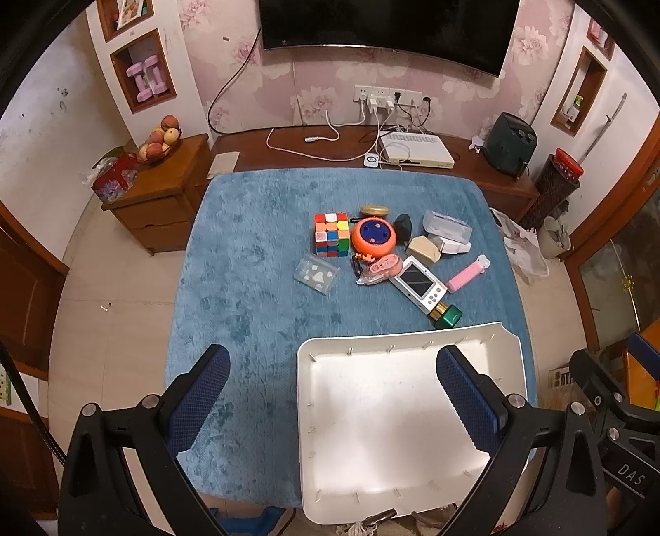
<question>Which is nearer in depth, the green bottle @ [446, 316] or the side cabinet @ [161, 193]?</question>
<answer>the green bottle</answer>
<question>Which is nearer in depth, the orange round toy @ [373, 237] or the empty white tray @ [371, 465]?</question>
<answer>the empty white tray</answer>
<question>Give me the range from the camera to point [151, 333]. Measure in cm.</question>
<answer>99.0 centimeters</answer>
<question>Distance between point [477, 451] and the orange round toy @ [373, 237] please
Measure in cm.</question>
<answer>40.8 centimeters</answer>
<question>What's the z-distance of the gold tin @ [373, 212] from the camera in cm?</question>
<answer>44.1 centimeters</answer>
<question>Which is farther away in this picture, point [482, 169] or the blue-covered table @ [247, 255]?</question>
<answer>point [482, 169]</answer>
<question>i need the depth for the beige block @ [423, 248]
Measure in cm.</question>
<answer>42.2 centimeters</answer>
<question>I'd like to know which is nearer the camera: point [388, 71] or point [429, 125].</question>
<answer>point [388, 71]</answer>
